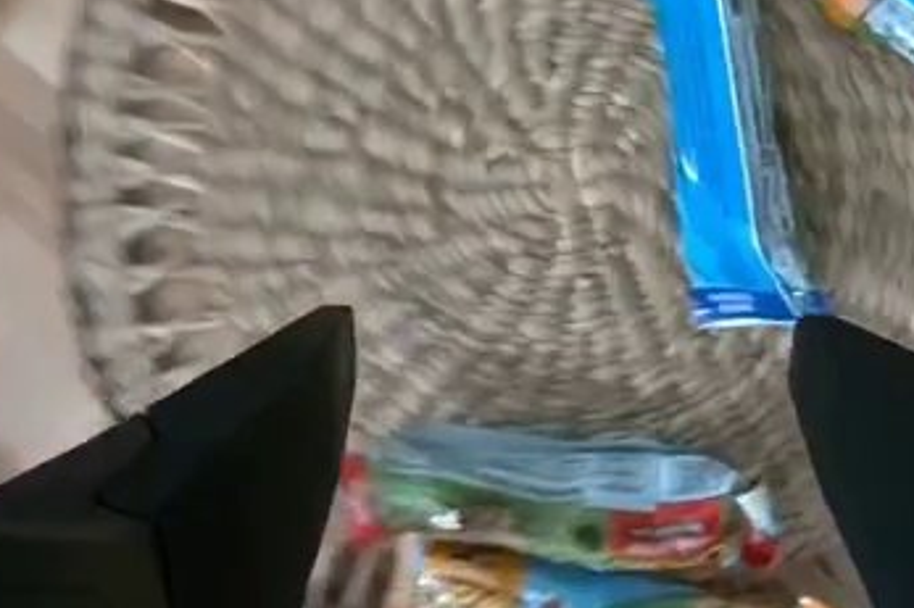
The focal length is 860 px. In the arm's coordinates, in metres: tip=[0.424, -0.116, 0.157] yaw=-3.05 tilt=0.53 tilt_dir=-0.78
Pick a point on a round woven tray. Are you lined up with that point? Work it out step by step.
Round woven tray: at (430, 146)
Going straight down, the gripper lands at: (727, 301)
Gap right in the image ≈ -0.089 m
Gap up in the image ≈ 0.047 m
Image right, in the arm's axes = (cos(yaw), sin(yaw)) = (cos(-3.05), sin(-3.05)) = (-0.996, -0.091)
Image up, in the arm's axes = (-sin(yaw), cos(yaw)) = (0.091, -0.996)
Move = gap right × image right + gap up × image up = -0.089 × (-0.996, -0.091) + 0.047 × (0.091, -0.996) = (0.093, -0.039) m
Target = tip + move = (0.424, -0.116) + (0.093, -0.039) = (0.517, -0.155) m
Length of the move = √(0.093² + (-0.039)²) = 0.101 m
Lined up (within 0.02 m)? 0.101 ≥ 0.02, so no
